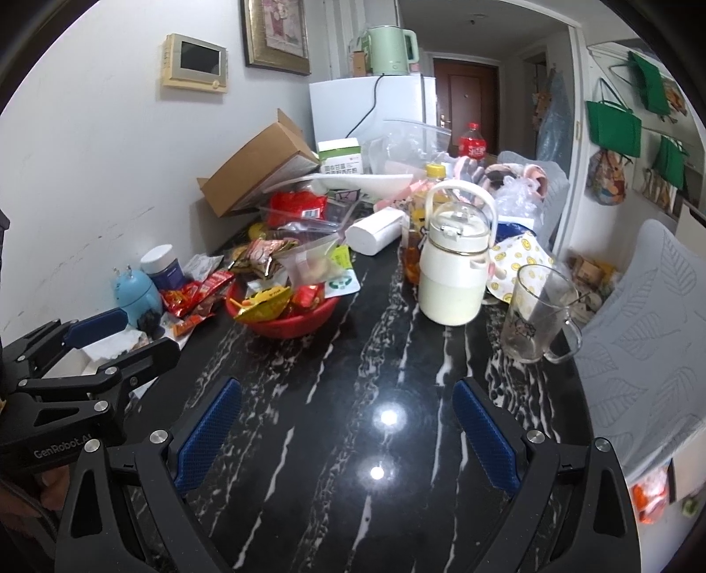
### does the camera sit more than 60 centimeters from point (253,459)
No.

### does the camera sit more than 70 centimeters from point (329,392)
No.

### Guess how far point (369,478) is from the lens. Give it in cm.
I'd say 22 centimeters.

### Which is the closer of the two, point (472,93) or point (282,431)?
It looks like point (282,431) is nearer.

### Point (291,231) or point (545,419), farther from camera?
Point (291,231), by depth.

### Please estimate how far point (472,93) lies from point (253,459). Give it in cm.
Around 417 centimeters.

### I'm wondering how far point (282,431) is from point (545,419). Give it in cm.
31 centimeters

